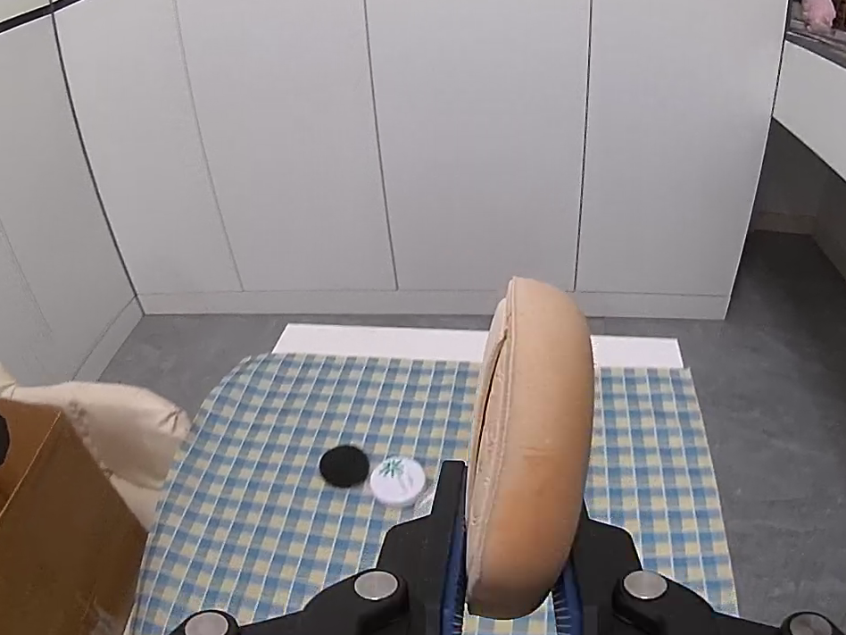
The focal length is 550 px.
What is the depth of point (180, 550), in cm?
47.0
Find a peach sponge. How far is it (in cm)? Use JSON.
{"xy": [531, 459], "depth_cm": 7.6}
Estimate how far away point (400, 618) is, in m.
0.071
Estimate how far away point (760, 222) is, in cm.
191.1
